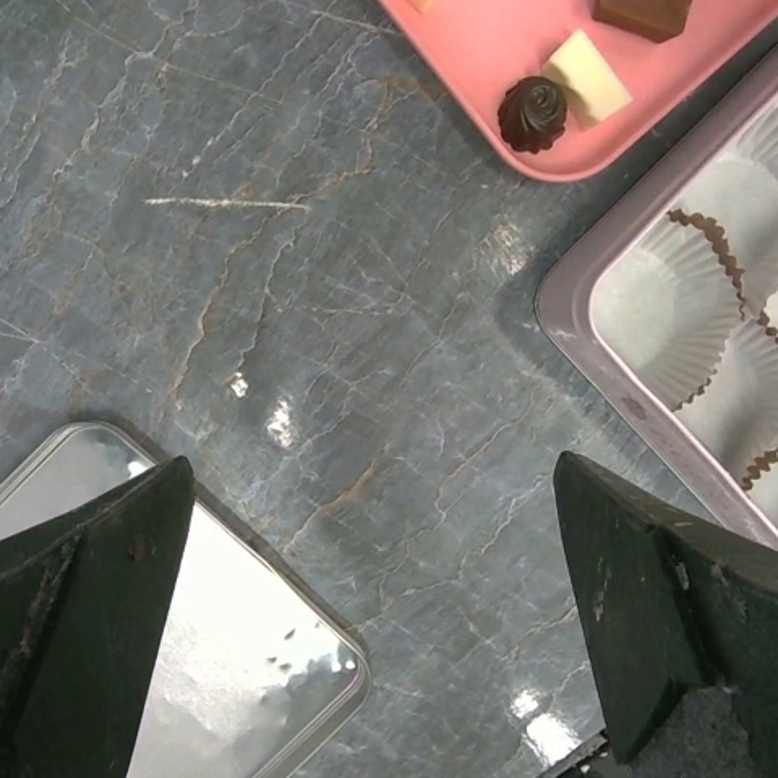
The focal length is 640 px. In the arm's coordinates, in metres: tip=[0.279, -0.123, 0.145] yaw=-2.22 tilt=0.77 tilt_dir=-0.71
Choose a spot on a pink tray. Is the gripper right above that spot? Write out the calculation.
Pink tray: at (480, 44)
Spot straight below the gripper: (360, 398)
Error right in the picture ≈ 0.050 m
Error up in the picture ≈ 0.147 m
Picture right, in the arm's axes = (cos(yaw), sin(yaw)) = (cos(-2.22), sin(-2.22)) = (-0.605, -0.797)
Picture up, in the arm's axes = (-sin(yaw), cos(yaw)) = (0.797, -0.605)
Move = error right × picture right + error up × picture up = 0.050 × (-0.605, -0.797) + 0.147 × (0.797, -0.605) = (0.087, -0.129) m
New position = tip + move = (0.279, -0.123) + (0.087, -0.129) = (0.366, -0.252) m
Distance to move = √(0.087² + (-0.129)²) = 0.156 m
Lined up (within 0.02 m)? 0.156 ≥ 0.02, so no
